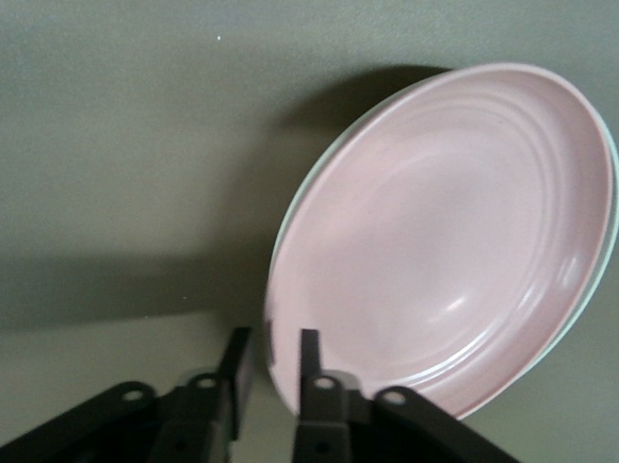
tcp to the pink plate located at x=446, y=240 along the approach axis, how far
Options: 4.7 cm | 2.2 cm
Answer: 4.7 cm
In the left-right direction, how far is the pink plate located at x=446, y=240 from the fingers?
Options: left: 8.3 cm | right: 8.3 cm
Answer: right: 8.3 cm
